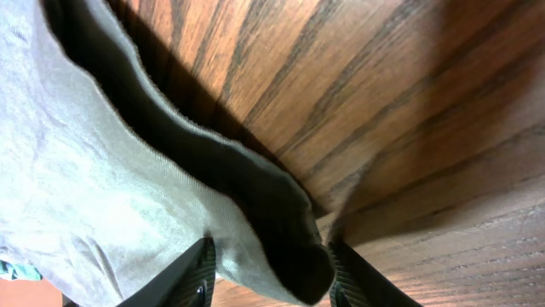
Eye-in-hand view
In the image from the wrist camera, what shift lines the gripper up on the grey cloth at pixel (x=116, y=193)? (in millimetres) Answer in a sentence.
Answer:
Shift 67 millimeters left and 6 millimeters up.
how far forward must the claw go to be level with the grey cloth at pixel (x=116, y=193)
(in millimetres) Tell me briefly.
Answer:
Close to 29 millimeters.
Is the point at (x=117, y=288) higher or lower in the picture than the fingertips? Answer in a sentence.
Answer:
The point at (x=117, y=288) is lower in the picture.
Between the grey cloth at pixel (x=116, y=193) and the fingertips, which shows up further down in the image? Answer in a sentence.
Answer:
In the image, the fingertips appear further down.
